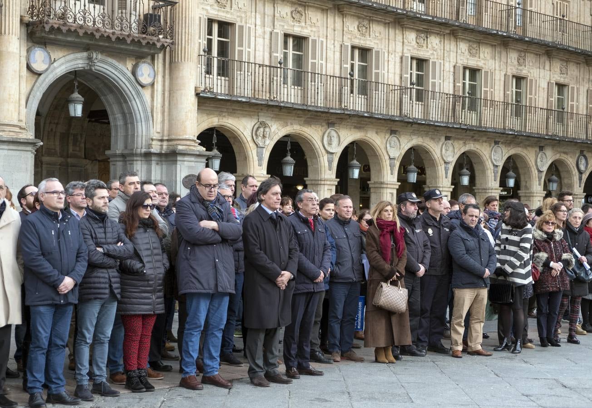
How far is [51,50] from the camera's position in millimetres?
17609

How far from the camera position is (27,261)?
7.11 metres

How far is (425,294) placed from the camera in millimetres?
10578

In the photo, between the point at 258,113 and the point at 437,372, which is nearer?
the point at 437,372

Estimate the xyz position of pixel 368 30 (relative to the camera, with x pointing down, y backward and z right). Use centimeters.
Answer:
(-491, -2492, 204)

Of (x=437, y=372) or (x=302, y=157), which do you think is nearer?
(x=437, y=372)

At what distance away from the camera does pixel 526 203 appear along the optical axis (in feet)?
99.1

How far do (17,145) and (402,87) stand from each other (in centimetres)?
1246

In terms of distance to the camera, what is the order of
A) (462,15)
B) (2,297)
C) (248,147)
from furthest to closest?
(462,15), (248,147), (2,297)

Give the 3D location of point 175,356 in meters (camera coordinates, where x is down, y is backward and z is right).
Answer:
(1.66, -9.62, -1.32)

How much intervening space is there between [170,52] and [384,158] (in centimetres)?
839

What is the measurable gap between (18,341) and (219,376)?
2065 millimetres

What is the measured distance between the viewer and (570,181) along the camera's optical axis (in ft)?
103

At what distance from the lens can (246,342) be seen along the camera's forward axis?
834 centimetres

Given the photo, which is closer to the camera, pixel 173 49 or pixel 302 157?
pixel 173 49

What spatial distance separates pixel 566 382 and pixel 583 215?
439cm

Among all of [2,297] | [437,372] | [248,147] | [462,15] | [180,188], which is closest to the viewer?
[2,297]

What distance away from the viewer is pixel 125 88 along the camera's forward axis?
1898 cm

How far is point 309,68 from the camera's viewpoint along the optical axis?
2356cm

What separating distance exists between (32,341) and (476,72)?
75.5 feet

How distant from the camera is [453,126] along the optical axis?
26578 mm

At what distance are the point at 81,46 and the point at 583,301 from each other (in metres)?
11.0

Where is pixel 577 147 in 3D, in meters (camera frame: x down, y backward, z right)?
(-2.01, -31.20, 9.94)
